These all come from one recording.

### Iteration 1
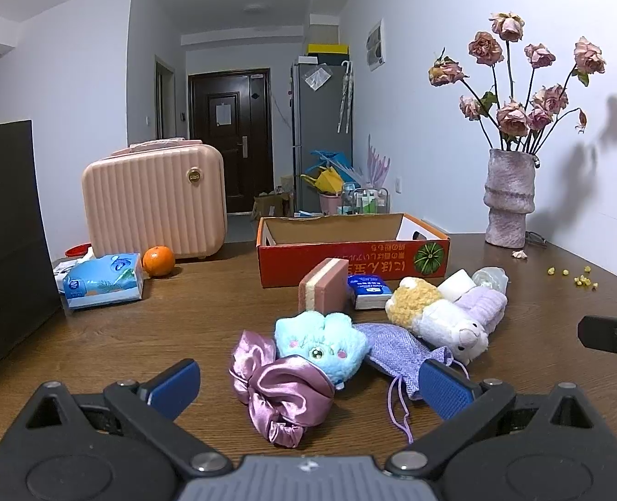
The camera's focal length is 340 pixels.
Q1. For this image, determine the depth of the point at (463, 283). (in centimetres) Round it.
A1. 42 centimeters.

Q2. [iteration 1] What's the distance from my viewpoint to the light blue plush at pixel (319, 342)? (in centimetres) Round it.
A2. It's 31 centimeters away.


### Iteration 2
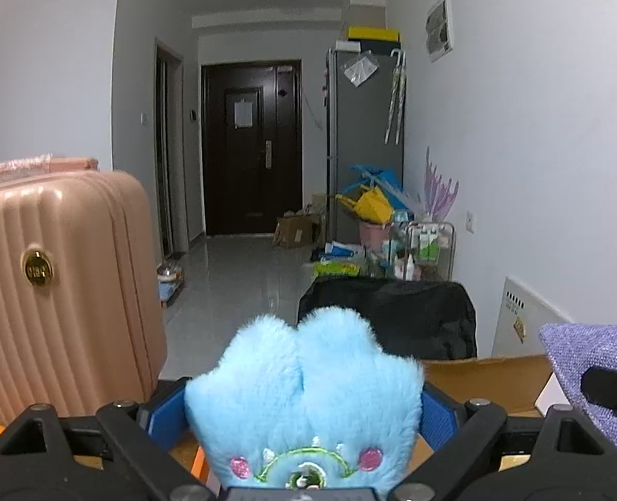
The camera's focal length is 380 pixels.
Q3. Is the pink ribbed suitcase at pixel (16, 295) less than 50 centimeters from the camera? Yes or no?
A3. Yes

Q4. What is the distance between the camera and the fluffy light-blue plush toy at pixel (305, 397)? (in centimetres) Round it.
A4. About 12 centimeters from the camera.

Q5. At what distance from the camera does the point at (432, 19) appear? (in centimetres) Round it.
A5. Approximately 183 centimeters.

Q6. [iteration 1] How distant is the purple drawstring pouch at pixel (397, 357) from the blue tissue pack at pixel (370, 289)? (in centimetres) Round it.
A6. 17 centimeters or so.

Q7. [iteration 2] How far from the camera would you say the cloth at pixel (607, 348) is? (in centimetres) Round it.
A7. Around 16 centimeters.

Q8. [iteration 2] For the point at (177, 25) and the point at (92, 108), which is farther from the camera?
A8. The point at (177, 25) is the farther one.

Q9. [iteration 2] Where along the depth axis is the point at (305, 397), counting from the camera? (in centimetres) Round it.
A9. Its depth is about 12 centimeters.

